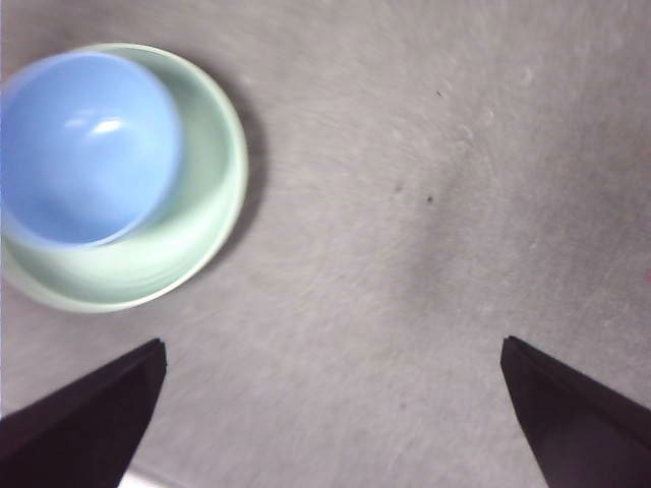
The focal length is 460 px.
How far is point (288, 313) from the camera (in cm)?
33.0
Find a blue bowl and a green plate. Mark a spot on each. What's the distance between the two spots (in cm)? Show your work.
Blue bowl: at (92, 127), depth ≈ 34.4 cm
Green plate: at (120, 275), depth ≈ 33.5 cm
Offset in the image plane ≈ 11.2 cm
Depth offset = 34.4 - 33.5 = 0.9 cm
Straight-line distance = √(offset in the image plane² + depth offset²) = √(11.2² + 0.9²) = 11.2 cm
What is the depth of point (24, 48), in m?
0.382
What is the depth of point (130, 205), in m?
0.339
